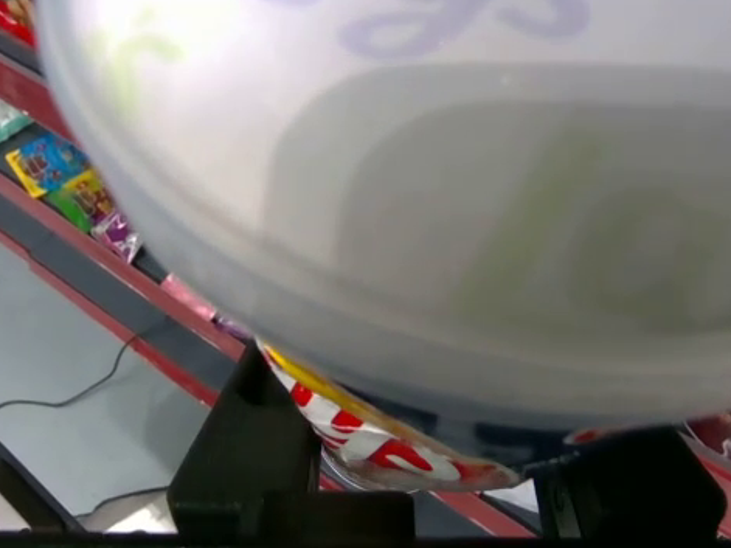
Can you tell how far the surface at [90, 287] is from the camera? That's 1259 mm.
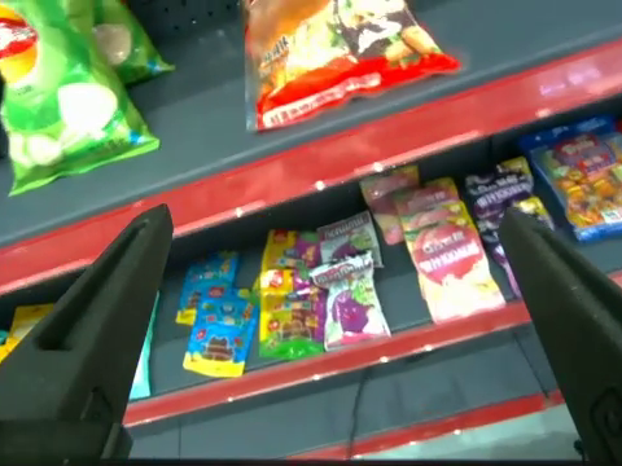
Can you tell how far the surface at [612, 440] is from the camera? That's 83 mm.
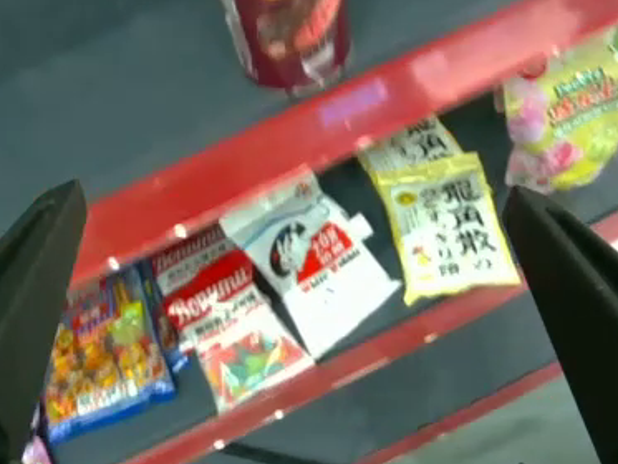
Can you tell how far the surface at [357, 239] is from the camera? That's 691 mm.
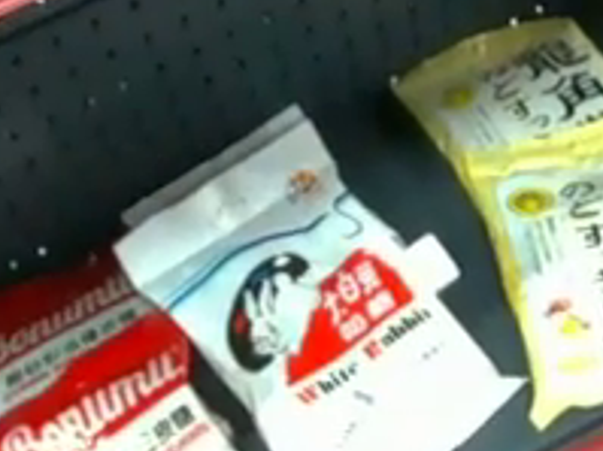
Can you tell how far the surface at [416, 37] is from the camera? That's 684 mm.
